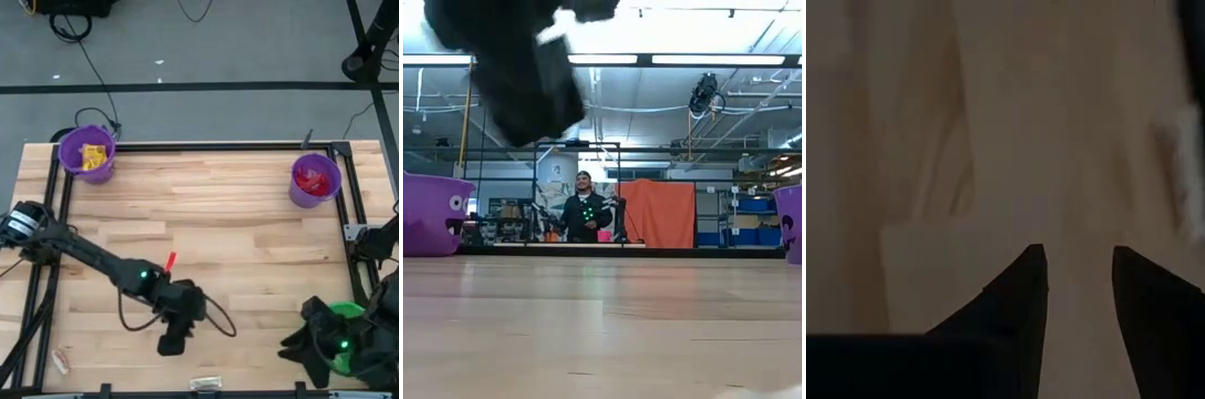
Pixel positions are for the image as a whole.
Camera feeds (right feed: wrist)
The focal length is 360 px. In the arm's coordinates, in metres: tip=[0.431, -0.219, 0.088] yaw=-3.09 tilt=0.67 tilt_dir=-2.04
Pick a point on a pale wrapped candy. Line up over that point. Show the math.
Pale wrapped candy: at (1190, 183)
Going straight down, the gripper lands at: (1013, 272)
Gap right in the image ≈ 0.102 m
Gap up in the image ≈ 0.053 m
Image right, in the arm's axes = (cos(yaw), sin(yaw)) = (cos(-3.09), sin(-3.09)) = (-0.999, -0.052)
Image up, in the arm's axes = (-sin(yaw), cos(yaw)) = (0.052, -0.999)
Move = gap right × image right + gap up × image up = 0.102 × (-0.999, -0.052) + 0.053 × (0.052, -0.999) = (-0.099, -0.058) m
Target = tip + move = (0.431, -0.219) + (-0.099, -0.058) = (0.332, -0.277) m
Length of the move = √((-0.099)² + (-0.058)²) = 0.115 m
Already lined up (within 0.02 m)? 0.115 ≥ 0.02, so no
